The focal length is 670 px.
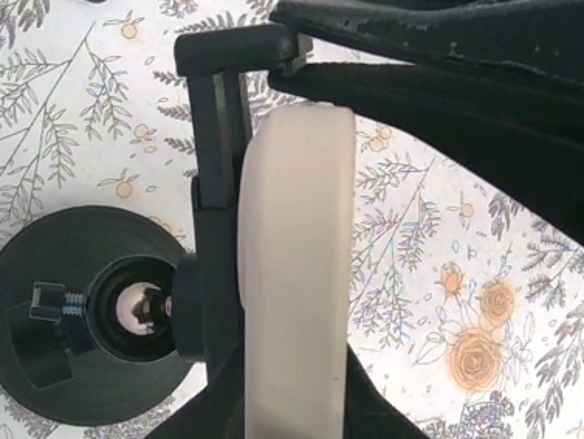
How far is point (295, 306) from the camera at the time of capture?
0.075m

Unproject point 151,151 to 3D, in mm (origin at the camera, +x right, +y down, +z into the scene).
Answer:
(-77, -37, 371)

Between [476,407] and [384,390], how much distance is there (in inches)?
2.70

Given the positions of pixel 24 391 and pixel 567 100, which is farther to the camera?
pixel 24 391

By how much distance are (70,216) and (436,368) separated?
0.238 metres

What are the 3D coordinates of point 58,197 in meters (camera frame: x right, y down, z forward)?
(-0.122, -0.011, 0.350)

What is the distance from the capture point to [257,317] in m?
0.076

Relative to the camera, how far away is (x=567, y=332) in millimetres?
459

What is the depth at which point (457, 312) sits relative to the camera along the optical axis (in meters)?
0.428

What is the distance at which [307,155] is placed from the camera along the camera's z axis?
0.075 m

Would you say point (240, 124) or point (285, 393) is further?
point (240, 124)

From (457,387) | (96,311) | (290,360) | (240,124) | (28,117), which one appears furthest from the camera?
(457,387)

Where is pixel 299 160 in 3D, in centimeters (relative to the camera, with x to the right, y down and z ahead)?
(0.1, -0.6, 7.5)

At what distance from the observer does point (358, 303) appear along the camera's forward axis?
40.4 centimetres

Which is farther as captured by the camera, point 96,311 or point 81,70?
point 81,70

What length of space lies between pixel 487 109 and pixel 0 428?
300mm

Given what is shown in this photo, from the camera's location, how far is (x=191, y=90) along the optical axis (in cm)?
13.9

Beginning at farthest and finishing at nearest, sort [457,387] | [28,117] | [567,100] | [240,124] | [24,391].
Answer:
[457,387] → [28,117] → [24,391] → [240,124] → [567,100]

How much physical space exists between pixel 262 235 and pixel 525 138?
0.200ft

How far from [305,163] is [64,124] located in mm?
310

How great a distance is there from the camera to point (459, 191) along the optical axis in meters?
0.441

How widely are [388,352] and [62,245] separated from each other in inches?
7.89

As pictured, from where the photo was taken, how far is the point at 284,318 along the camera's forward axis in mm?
76
